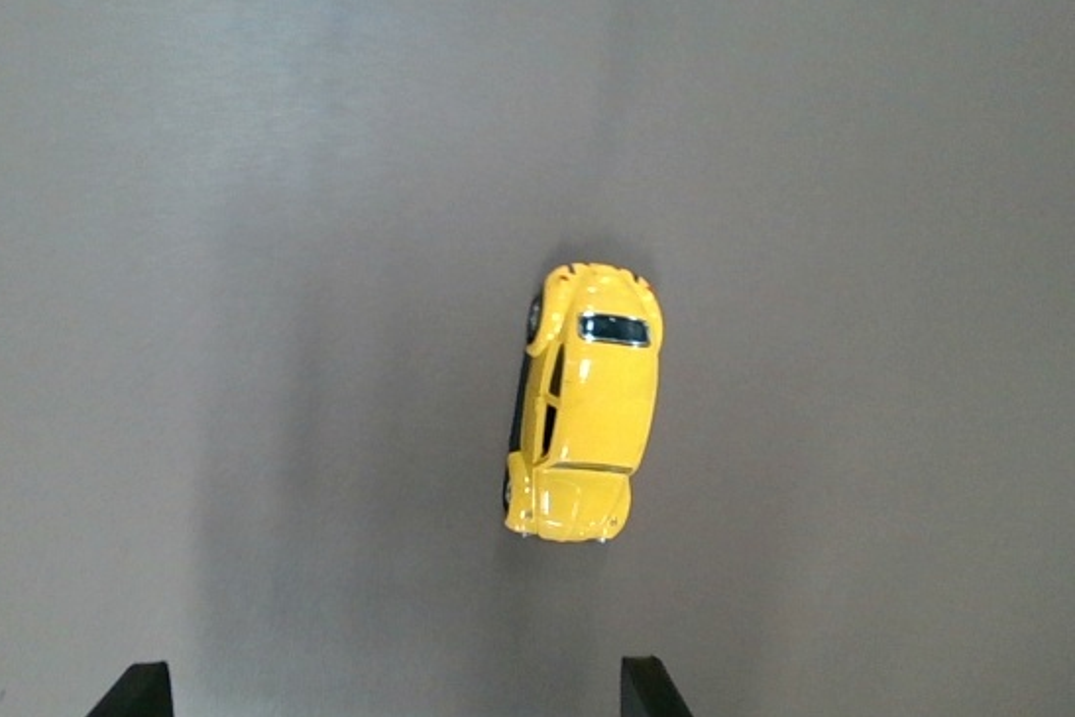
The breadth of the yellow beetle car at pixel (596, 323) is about 0.05m.
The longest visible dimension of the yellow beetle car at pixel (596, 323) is 0.11m.
